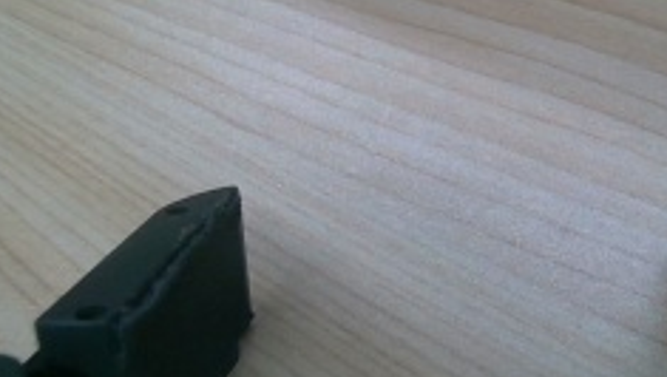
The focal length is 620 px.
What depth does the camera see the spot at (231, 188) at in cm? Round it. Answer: 9
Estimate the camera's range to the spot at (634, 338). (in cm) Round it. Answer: 10
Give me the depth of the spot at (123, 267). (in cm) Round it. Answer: 7
